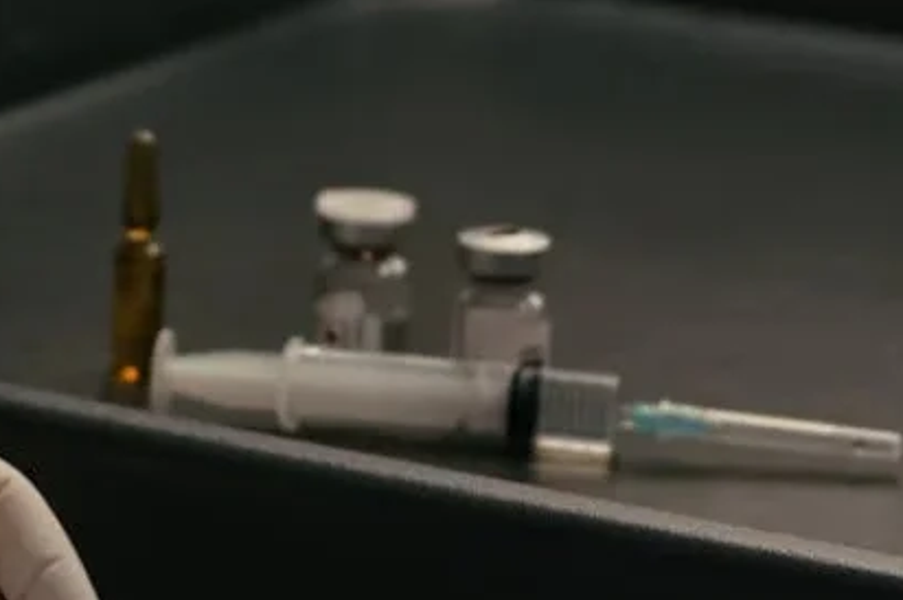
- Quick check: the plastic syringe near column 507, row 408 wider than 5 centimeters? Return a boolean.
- false
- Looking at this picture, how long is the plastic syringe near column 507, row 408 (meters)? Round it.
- 0.17 meters
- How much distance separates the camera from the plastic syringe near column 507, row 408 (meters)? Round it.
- 1.34 meters
